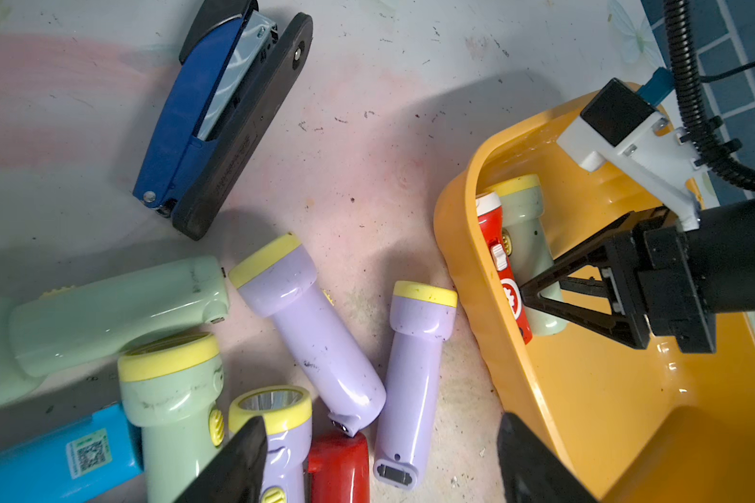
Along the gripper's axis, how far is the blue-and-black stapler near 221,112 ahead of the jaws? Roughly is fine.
about 15 cm
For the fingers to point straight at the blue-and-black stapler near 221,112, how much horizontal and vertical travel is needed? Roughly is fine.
10 cm to the left / 6 cm up
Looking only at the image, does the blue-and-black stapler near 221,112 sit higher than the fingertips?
yes
